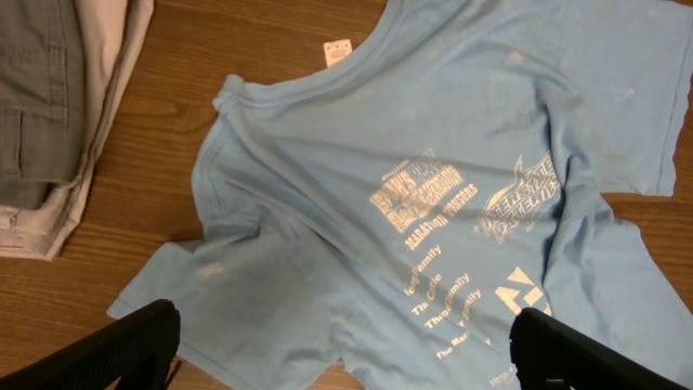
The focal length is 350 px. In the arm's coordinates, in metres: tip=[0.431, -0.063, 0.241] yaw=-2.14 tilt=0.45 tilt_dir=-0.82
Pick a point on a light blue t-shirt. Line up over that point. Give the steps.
Light blue t-shirt: at (403, 173)
Going straight down, the gripper lands at: (316, 225)
Error right in the image ≈ 0.084 m
Error up in the image ≈ 0.051 m
Image right, in the arm's axes = (cos(yaw), sin(yaw)) = (cos(-2.14), sin(-2.14)) = (-0.539, -0.842)
Image up, in the arm's axes = (-sin(yaw), cos(yaw)) = (0.842, -0.539)
Move = error right * image right + error up * image up = 0.084 * (-0.539, -0.842) + 0.051 * (0.842, -0.539) = (-0.002, -0.098) m
Goal = tip + move = (0.431, -0.063) + (-0.002, -0.098) = (0.429, -0.161) m
Length of the move = sqrt((-0.002)^2 + (-0.098)^2) = 0.098 m
Lined up before moving (within 0.02 m)? 0.098 >= 0.02, so no
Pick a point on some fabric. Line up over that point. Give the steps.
Fabric: at (35, 231)
Going straight down, the gripper lands at: (316, 225)
Error right in the image ≈ -0.221 m
Error up in the image ≈ -0.001 m
Image right, in the arm's axes = (cos(yaw), sin(yaw)) = (cos(-2.14), sin(-2.14)) = (-0.539, -0.842)
Image up, in the arm's axes = (-sin(yaw), cos(yaw)) = (0.842, -0.539)
Move = error right * image right + error up * image up = -0.221 * (-0.539, -0.842) + (-0.001) * (0.842, -0.539) = (0.118, 0.187) m
Goal = tip + move = (0.431, -0.063) + (0.118, 0.187) = (0.549, 0.124) m
Length of the move = sqrt(0.118^2 + 0.187^2) = 0.221 m
Lined up before moving (within 0.02 m)? 0.221 >= 0.02, so no
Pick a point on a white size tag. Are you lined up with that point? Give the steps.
White size tag: at (338, 49)
Going straight down, the gripper lands at: (316, 225)
Error right in the image ≈ 0.019 m
Error up in the image ≈ 0.167 m
Image right, in the arm's axes = (cos(yaw), sin(yaw)) = (cos(-2.14), sin(-2.14)) = (-0.539, -0.842)
Image up, in the arm's axes = (-sin(yaw), cos(yaw)) = (0.842, -0.539)
Move = error right * image right + error up * image up = 0.019 * (-0.539, -0.842) + 0.167 * (0.842, -0.539) = (0.130, -0.106) m
Goal = tip + move = (0.431, -0.063) + (0.130, -0.106) = (0.561, -0.169) m
Length of the move = sqrt(0.130^2 + (-0.106)^2) = 0.168 m
Lined up (within 0.02 m)? 0.168 >= 0.02, so no
